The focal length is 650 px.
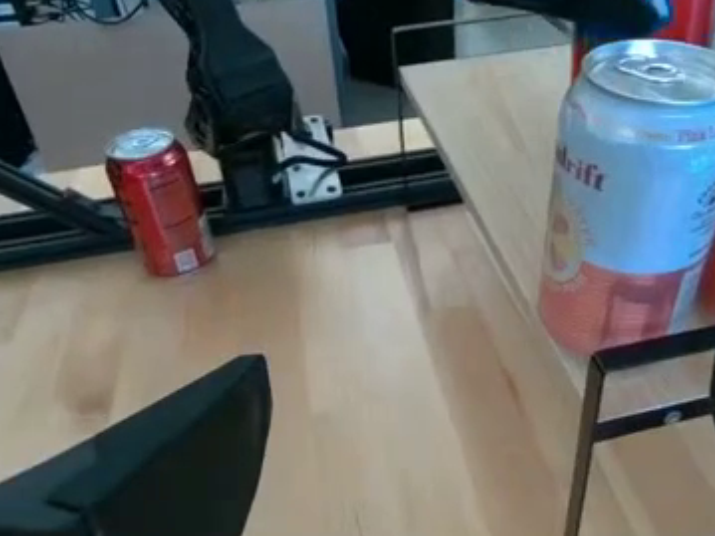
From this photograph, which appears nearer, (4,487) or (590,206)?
(4,487)

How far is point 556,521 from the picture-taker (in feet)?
1.210

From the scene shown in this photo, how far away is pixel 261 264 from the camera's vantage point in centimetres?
61.0

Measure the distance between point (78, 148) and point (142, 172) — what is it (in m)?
1.602

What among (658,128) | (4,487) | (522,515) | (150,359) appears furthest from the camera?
(150,359)

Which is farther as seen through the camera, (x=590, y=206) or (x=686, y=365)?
(x=686, y=365)

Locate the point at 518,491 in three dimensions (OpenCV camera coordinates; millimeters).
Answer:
(99, 137, 388)

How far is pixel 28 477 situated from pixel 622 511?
0.375 metres

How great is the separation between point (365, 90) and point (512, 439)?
2.466m

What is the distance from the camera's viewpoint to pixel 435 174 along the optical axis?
0.673m

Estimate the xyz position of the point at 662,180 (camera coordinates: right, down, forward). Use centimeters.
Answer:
(10.0, -2.9, 20.4)

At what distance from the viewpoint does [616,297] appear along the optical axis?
0.236 meters

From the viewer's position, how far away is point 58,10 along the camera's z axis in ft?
6.205

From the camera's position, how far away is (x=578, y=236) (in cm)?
22.9

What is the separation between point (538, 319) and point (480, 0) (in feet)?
0.475

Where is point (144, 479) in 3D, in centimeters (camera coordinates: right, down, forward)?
(-2.2, 2.2, 6.9)

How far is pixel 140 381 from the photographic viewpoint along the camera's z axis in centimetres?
50.7

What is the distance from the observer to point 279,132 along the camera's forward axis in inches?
24.88

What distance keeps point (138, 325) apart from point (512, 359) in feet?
1.016

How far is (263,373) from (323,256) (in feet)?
1.656

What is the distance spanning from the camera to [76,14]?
6.160 feet

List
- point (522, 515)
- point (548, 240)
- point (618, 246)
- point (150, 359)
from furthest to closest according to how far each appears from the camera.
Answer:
point (150, 359), point (522, 515), point (548, 240), point (618, 246)

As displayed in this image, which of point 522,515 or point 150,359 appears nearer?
point 522,515
